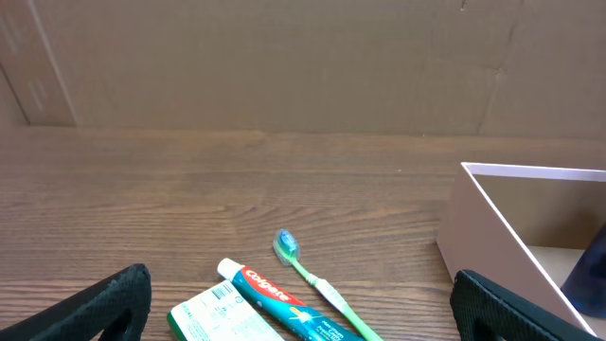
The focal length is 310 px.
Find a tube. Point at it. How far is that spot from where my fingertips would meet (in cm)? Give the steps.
Where the fingertips would meet: pixel (300, 280), depth ≈ 9.5 cm
Tube: pixel (310, 325), depth ≈ 24.8 cm
Forward = object depth - fingertip depth = 24.8 - 9.5 = 15.3 cm
Right of the fingertips ≈ 0.6 cm
Down from the fingertips ≈ 9.0 cm
Straight-line distance = √(forward² + right² + down²) = √(15.3² + 0.6² + 9.0²) = 17.8 cm
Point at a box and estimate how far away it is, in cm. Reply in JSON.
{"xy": [525, 219], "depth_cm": 33.4}
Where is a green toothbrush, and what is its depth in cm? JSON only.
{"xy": [287, 249], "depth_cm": 31.8}
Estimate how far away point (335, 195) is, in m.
0.433
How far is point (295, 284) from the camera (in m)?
0.301
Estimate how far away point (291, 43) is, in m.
0.533
